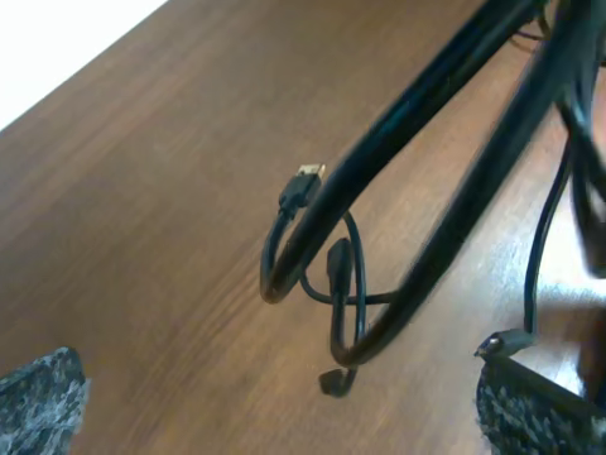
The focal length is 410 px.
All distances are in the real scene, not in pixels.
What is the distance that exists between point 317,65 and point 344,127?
0.117 meters

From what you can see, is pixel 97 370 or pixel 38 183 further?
pixel 38 183

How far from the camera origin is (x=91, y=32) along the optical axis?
57.1 centimetres

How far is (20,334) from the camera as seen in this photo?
0.415 meters

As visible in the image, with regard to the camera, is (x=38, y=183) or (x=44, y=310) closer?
(x=44, y=310)

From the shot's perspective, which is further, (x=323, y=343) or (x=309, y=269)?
(x=309, y=269)

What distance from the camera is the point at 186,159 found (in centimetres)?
51.4

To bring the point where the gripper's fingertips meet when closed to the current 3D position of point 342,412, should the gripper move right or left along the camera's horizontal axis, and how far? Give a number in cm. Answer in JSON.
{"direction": "right", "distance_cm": 4.2}

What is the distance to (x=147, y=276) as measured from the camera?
0.446m

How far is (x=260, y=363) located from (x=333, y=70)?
41.0 cm

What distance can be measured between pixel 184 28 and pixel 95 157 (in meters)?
0.257

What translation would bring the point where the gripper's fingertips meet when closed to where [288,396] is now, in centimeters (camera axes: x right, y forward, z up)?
(-1.0, 29.9, -12.9)

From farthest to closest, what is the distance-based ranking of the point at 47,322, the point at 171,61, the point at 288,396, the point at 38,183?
1. the point at 171,61
2. the point at 38,183
3. the point at 47,322
4. the point at 288,396

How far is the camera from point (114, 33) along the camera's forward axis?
1.979 ft

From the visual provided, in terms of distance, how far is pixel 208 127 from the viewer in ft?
1.766

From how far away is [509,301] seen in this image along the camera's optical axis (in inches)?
17.24

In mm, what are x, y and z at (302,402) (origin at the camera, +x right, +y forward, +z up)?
(-1, 391, -167)

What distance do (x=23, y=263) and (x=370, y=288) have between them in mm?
390

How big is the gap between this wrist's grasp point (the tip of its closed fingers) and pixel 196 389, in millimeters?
339

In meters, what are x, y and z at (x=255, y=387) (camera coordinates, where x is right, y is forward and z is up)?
(-0.046, 0.397, -0.156)

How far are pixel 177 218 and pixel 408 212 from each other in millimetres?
271

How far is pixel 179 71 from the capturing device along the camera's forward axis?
58.3 centimetres

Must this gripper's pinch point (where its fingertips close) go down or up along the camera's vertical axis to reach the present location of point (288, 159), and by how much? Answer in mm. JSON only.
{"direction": "up", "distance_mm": 119}

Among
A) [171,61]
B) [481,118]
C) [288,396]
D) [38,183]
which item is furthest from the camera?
[171,61]

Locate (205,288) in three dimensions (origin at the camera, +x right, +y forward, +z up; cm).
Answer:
(-10.6, 44.0, -6.6)

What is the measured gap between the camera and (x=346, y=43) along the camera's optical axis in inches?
23.96

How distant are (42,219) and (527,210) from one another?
0.574 metres
